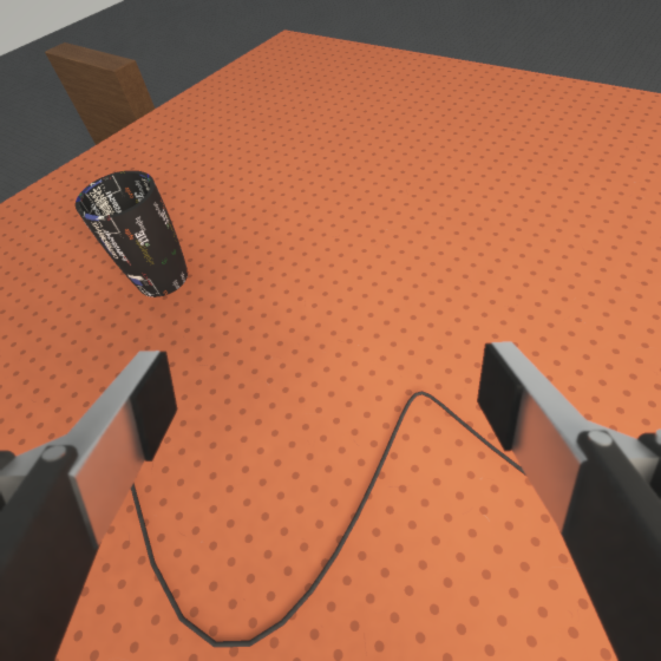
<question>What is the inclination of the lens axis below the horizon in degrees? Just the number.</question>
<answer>52</answer>
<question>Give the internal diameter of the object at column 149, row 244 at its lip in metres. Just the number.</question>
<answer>0.073</answer>
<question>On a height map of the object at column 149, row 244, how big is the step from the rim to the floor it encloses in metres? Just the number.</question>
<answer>0.123</answer>
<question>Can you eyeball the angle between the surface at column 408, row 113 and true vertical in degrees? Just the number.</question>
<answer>90</answer>
